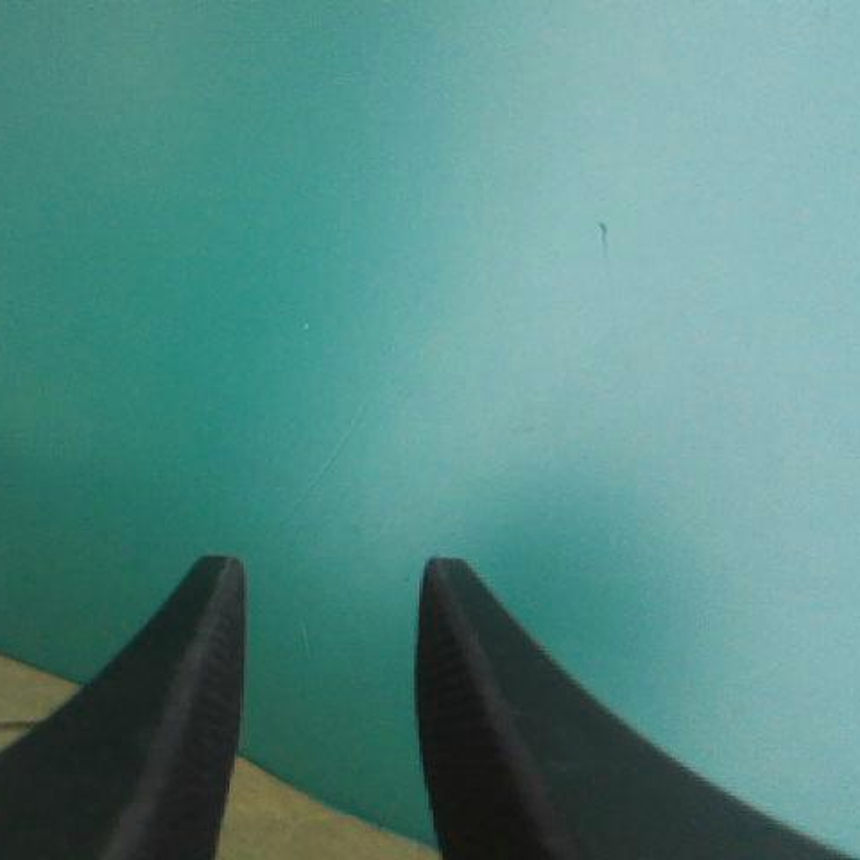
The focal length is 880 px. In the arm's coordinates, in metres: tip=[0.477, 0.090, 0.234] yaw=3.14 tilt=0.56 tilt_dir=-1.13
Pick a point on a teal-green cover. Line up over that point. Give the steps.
Teal-green cover: pixel (335, 294)
Going straight down, the gripper lands at: (453, 565)
Gap right in the image ≈ -0.038 m
Gap up in the image ≈ 0.086 m
Image right, in the arm's axes = (cos(yaw), sin(yaw)) = (cos(3.14), sin(3.14)) = (-1.000, 0.002)
Image up, in the arm's axes = (-sin(yaw), cos(yaw)) = (-0.002, -1.000)
Move = gap right × image right + gap up × image up = -0.038 × (-1.000, 0.002) + 0.086 × (-0.002, -1.000) = (0.038, -0.086) m
Target = tip + move = (0.477, 0.090) + (0.038, -0.086) = (0.515, 0.004) m
Length of the move = √(0.038² + (-0.086)²) = 0.094 m
Lined up before moving (within 0.02 m)? 0.094 ≥ 0.02, so no
